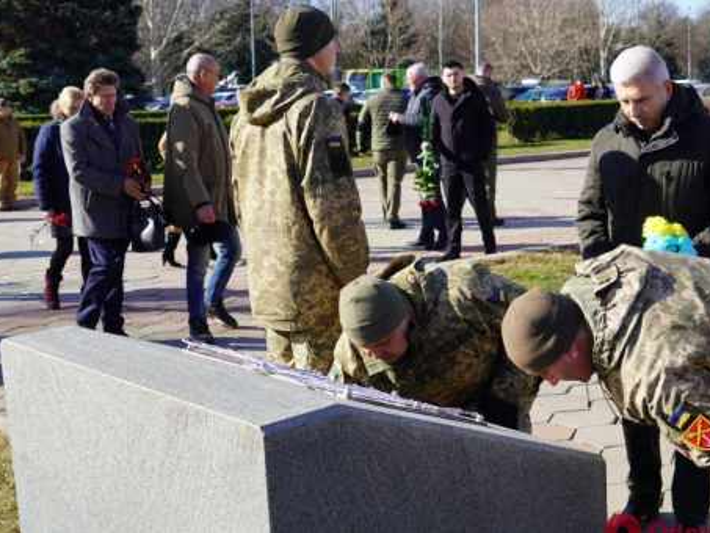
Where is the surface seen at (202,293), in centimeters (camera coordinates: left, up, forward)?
(92, -17, 658)

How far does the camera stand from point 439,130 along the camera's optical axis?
9.22 meters

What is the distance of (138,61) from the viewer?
43780 mm

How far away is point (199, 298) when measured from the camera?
21.5 feet

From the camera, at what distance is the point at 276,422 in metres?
2.16

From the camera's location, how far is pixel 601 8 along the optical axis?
50988mm

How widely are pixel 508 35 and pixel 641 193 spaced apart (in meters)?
51.1

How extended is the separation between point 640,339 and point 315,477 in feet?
3.11

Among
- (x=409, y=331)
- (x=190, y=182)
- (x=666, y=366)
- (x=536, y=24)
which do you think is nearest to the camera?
(x=666, y=366)

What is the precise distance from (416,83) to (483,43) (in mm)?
47969

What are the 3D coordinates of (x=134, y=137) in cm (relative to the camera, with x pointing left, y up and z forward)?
(132, 77, 649)

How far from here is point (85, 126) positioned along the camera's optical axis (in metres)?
6.22

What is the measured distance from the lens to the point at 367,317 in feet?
10.5

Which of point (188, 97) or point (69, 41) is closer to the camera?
point (188, 97)

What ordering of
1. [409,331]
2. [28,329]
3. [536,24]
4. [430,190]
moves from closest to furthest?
[409,331] < [28,329] < [430,190] < [536,24]

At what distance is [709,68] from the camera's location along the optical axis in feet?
227

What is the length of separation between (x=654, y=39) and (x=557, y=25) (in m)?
9.24

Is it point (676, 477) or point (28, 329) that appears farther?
point (28, 329)

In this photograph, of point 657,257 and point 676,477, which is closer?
point 657,257

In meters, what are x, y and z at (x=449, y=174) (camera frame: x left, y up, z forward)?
(-0.79, 0.77, 9.08)

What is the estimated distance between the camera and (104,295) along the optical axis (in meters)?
6.20

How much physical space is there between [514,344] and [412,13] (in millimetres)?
53997

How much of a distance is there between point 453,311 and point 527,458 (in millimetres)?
883
